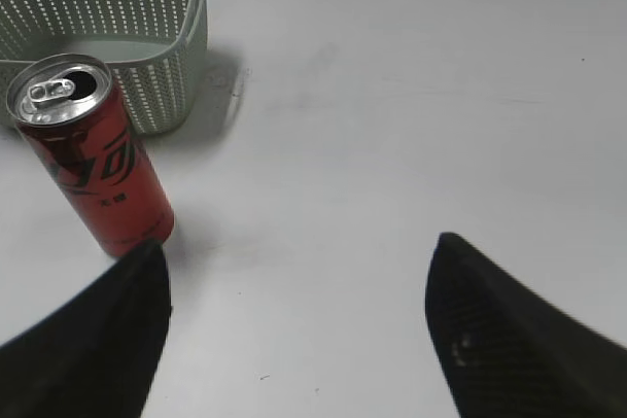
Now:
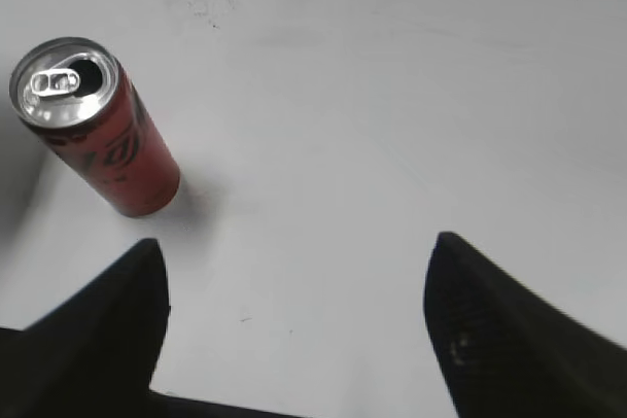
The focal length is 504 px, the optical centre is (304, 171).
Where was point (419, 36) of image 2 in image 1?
[422, 95]
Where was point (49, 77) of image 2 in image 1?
[46, 87]
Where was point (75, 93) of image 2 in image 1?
[71, 96]
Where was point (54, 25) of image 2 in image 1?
hidden
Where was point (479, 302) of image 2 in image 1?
on the gripper
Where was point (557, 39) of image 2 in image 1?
[561, 95]
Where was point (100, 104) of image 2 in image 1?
[95, 108]
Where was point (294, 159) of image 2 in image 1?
[299, 207]
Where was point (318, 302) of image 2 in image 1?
[327, 355]
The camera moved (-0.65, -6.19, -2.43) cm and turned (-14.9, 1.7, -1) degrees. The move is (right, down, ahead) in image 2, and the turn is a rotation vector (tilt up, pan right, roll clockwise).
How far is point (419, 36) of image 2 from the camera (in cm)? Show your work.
Match in image 1: (422, 95)
Lens distortion: small
With the camera's turn undone = (422, 95) rotated by (14.9, -1.7, 1) degrees = (417, -45)
Parallax in y = -45 - 36 = -81 px
Pixels from centre = -45 - 171 = -216 px
Depth = (focal length * move down - pixels from centre * move ahead) / parallax = (504 * (-6.19) - (-216) * (-2.43)) / (-81) = (-3119.76 - 524.88) / (-81) = -3644.64 / (-81) = 45.0 cm
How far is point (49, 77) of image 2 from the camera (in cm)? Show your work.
Match in image 1: (46, 87)
Lens distortion: small
With the camera's turn undone = (46, 87) rotated by (14.9, -1.7, 1) degrees = (7, -65)
Parallax in y = -65 - 77 = -142 px
Pixels from centre = -65 - 171 = -236 px
Depth = (focal length * move down - pixels from centre * move ahead) / parallax = (504 * (-6.19) - (-236) * (-2.43)) / (-142) = (-3119.76 - 573.48) / (-142) = -3693.24 / (-142) = 26.0 cm
